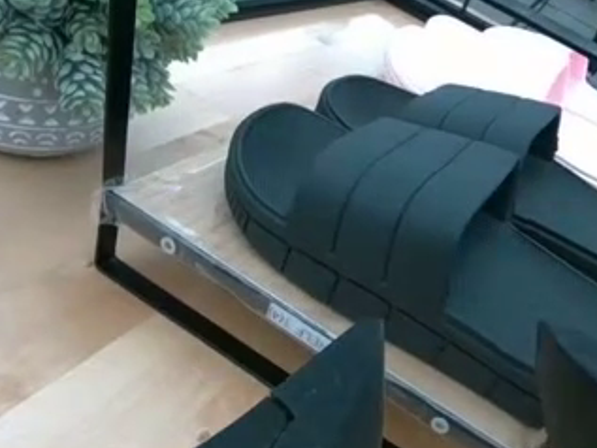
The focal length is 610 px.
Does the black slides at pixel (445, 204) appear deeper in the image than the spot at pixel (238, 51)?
no

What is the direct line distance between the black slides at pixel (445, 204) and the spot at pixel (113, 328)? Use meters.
About 0.152 m.

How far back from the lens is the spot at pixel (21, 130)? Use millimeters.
326 mm.

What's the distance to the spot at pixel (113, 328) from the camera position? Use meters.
0.276 m from the camera.

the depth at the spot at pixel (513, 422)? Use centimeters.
Roughly 21.7 cm.

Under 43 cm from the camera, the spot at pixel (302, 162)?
yes

